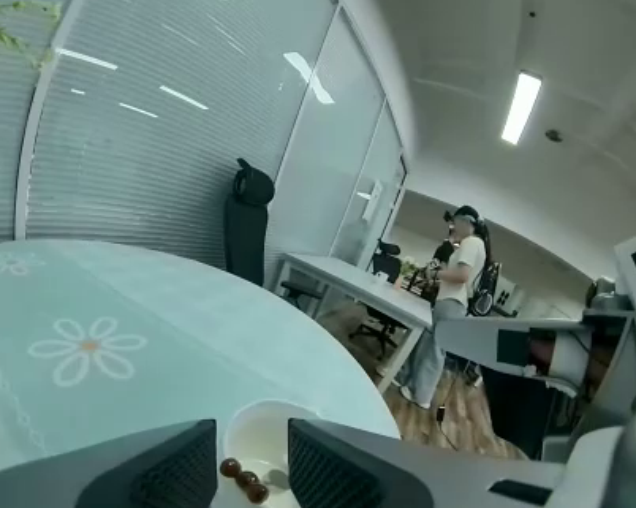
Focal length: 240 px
- Who's closer to the camera, the spot at pixel (234,174) or the spot at pixel (454,140)?
- The spot at pixel (234,174).
- Estimate the real-world distance between the spot at (246,481) and the spot at pixel (215,265).
- 113.3 centimetres.
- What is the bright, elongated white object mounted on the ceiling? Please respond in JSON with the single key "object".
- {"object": "ceiling light"}
- Depth check: which is nearer the camera, the spot at (246,481) or the spot at pixel (215,265)?
- The spot at (246,481).
- How far away from the viewer does the spot at pixel (352,109) sit?
- 175.5 centimetres.
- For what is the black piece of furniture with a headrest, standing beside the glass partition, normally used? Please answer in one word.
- Sitting
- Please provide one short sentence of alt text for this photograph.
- A gripper is positioned over a white container holding small brown balls beside a flower-patterned table, with an office in the background.
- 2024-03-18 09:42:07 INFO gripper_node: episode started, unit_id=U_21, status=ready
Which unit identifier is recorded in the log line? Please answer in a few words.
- The unit identifier is U_21.
